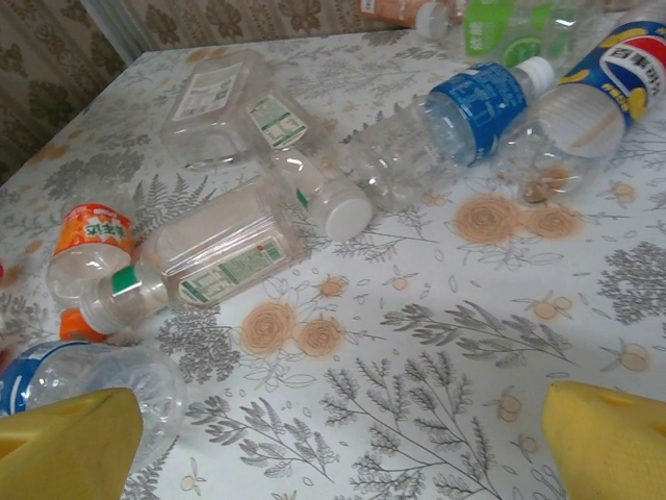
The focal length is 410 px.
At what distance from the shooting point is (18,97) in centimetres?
60.3

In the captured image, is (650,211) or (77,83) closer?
(650,211)

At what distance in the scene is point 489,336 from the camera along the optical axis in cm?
23.7

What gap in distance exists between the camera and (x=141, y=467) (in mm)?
249

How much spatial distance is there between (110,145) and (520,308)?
1.713 ft

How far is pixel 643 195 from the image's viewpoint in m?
0.262

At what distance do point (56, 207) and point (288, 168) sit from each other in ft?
1.092

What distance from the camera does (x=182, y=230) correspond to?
284 mm

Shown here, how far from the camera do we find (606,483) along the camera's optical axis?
0.241 feet

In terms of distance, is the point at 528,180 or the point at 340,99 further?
the point at 340,99

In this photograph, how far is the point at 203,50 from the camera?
2.042ft

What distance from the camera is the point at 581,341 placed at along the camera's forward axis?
221 mm

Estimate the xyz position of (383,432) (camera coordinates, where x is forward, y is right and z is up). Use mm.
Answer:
(223, 26, -101)

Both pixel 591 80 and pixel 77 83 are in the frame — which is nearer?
pixel 591 80

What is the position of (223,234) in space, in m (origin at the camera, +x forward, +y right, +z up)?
(0.275, -0.076, 0.010)

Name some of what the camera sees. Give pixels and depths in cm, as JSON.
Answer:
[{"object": "square green-capped bottle", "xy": [213, 255], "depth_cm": 27.4}, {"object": "blue-label bottle", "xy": [474, 104], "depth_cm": 27.4}]

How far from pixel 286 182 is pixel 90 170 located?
12.87 inches

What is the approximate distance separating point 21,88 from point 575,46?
728 mm
